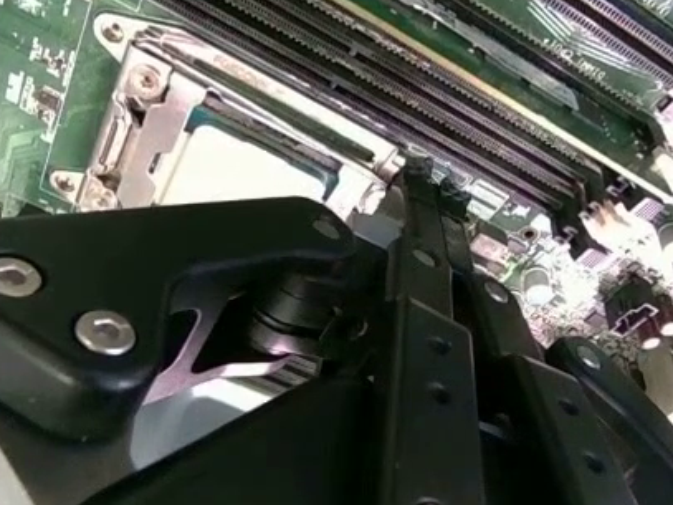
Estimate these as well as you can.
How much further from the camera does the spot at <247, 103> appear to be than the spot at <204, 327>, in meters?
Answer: It's 0.070 metres farther away.
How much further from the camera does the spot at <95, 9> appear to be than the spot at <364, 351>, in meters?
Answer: It's 0.064 metres farther away.
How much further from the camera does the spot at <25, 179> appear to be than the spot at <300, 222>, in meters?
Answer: It's 0.092 metres farther away.
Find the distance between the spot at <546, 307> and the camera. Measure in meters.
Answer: I'd estimate 0.210 metres.
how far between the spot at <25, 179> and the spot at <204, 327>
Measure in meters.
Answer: My estimate is 0.132 metres.
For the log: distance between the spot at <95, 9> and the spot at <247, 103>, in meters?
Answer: I get 0.043 metres.
